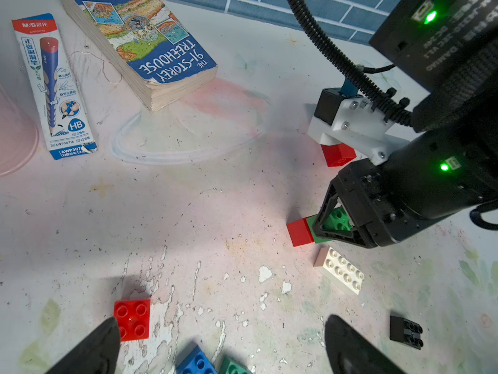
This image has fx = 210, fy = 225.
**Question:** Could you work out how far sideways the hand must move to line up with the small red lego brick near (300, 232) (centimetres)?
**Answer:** 10.7 cm to the right.

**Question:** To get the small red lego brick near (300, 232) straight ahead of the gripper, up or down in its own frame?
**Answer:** Down.

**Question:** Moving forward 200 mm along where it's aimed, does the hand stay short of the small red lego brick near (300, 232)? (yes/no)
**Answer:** No.

